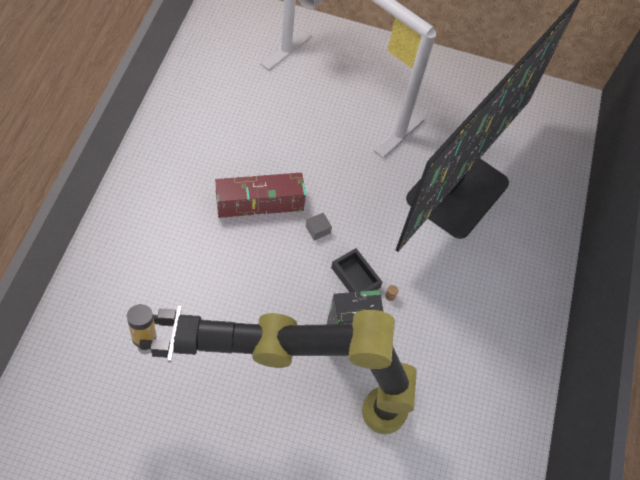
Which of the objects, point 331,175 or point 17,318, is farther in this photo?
point 331,175

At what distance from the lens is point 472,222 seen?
1.850m

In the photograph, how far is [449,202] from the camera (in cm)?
187.1

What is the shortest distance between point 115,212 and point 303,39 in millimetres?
669

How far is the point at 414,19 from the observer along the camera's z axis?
164.5 cm

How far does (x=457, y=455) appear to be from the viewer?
5.246 feet

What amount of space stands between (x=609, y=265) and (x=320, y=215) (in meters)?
0.613

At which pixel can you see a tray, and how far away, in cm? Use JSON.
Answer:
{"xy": [356, 272], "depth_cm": 177.1}

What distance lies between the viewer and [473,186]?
6.227 feet

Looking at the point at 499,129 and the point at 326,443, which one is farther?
the point at 499,129

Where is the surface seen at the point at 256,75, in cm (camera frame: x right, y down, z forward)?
(-15.8, -40.9, 201.4)

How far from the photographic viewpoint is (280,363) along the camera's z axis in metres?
1.400

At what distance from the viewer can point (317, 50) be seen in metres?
2.070

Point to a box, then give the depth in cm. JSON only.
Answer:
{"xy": [260, 194], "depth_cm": 176.5}

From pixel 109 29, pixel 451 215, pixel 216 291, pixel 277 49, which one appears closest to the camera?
pixel 216 291

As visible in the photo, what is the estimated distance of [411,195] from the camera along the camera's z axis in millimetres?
1871

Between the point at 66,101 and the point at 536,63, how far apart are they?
5.616 feet

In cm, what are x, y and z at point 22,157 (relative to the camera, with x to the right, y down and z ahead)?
(-97.3, -27.0, 264.8)

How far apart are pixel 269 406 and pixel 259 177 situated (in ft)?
1.645
